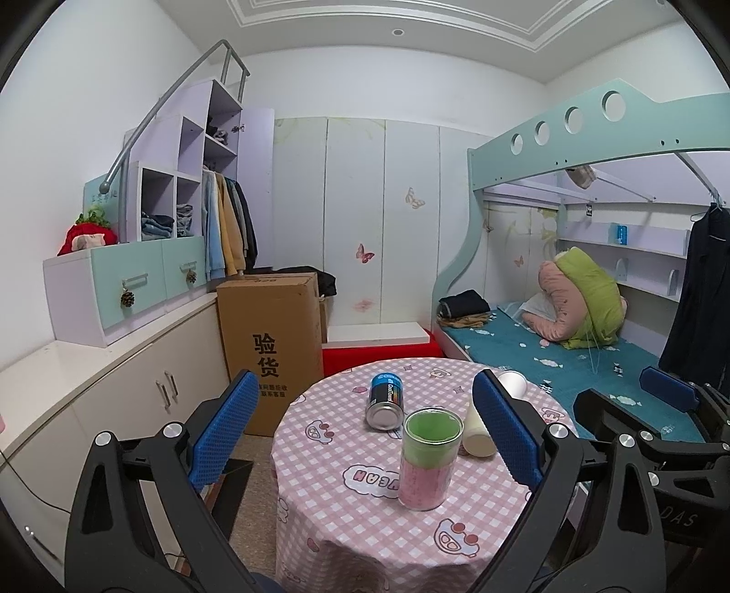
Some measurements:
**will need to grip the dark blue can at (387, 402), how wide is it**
61mm.

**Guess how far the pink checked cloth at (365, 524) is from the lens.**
261mm.

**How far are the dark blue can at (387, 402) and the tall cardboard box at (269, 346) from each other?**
902mm.

